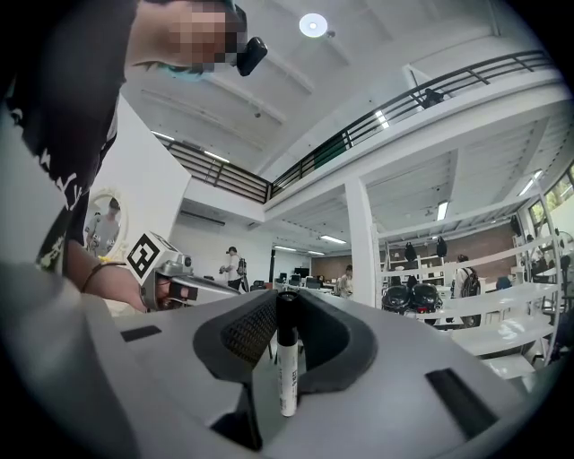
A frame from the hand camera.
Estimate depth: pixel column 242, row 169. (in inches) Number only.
139.9
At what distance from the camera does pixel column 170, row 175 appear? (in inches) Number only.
44.1
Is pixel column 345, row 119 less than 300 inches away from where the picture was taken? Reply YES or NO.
YES
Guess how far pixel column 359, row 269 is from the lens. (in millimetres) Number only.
1343
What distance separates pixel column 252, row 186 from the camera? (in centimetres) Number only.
365.0
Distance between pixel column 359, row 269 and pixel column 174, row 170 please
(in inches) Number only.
89.6
